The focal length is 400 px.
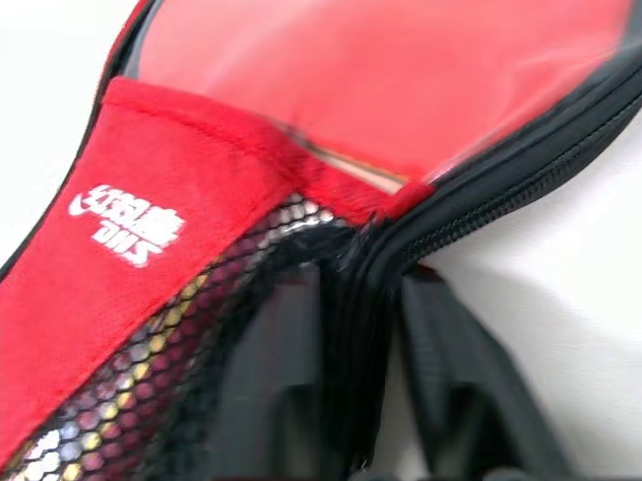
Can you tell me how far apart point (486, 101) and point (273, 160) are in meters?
0.051

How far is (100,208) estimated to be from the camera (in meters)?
0.102

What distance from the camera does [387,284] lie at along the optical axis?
0.277 feet

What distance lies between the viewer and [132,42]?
0.467 ft

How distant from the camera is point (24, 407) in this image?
86 mm

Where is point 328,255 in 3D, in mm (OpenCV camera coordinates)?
(2, 3, 90)

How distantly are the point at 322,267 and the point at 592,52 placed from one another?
76mm

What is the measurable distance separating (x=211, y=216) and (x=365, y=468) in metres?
0.064

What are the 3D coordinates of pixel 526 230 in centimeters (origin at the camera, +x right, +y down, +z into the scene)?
(4.9, -0.2, 9.6)

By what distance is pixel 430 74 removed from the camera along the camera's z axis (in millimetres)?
100

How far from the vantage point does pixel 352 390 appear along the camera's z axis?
0.081 m

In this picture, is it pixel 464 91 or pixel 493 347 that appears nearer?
pixel 493 347

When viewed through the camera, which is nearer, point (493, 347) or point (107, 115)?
point (493, 347)

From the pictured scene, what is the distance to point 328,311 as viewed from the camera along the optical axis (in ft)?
0.269

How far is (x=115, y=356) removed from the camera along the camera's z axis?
0.281 ft

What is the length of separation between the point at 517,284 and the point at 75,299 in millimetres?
104

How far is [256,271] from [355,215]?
26 mm

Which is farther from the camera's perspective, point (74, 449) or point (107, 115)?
point (107, 115)

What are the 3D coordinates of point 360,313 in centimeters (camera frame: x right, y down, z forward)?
(0.8, 1.5, 8.3)

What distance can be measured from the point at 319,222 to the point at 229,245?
2.1cm

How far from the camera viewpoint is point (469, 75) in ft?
0.314
